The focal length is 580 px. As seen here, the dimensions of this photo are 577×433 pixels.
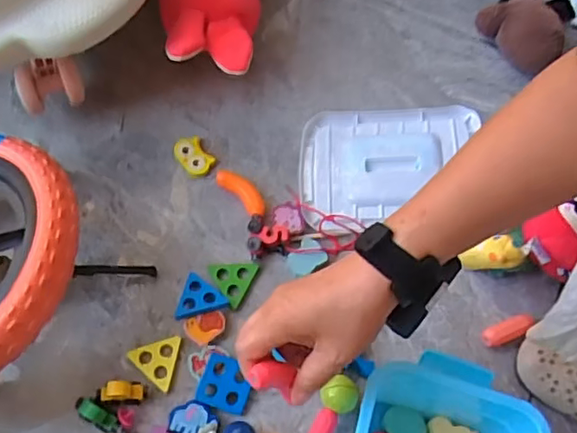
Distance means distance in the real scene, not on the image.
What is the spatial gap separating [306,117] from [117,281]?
288mm

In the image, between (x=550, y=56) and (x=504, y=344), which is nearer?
(x=504, y=344)

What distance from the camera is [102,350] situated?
1.805ft

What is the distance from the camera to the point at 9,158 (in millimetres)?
510

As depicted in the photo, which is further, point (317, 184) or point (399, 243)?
point (317, 184)

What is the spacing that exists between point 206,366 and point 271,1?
47.5cm

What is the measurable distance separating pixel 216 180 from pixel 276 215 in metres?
0.077

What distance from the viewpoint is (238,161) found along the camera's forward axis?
0.645 m

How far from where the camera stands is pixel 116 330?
0.560m

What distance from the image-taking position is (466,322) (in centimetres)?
59.3

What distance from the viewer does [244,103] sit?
67.5 cm

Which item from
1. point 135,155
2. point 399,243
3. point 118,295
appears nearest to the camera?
point 399,243

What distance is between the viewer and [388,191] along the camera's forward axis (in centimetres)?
61.2

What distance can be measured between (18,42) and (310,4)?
0.381 meters

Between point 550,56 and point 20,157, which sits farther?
point 550,56

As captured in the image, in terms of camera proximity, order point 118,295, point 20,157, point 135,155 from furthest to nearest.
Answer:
1. point 135,155
2. point 118,295
3. point 20,157

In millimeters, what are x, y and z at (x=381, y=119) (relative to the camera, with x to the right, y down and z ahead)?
(105, -110, 662)

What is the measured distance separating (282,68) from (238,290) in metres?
0.286

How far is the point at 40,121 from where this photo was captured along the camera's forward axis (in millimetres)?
643

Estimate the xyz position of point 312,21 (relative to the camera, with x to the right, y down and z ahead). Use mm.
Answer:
(30, -247, 736)

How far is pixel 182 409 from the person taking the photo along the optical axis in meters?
0.526

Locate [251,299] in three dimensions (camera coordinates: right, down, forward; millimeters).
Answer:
(-37, 83, 579)

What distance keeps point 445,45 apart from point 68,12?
457 millimetres
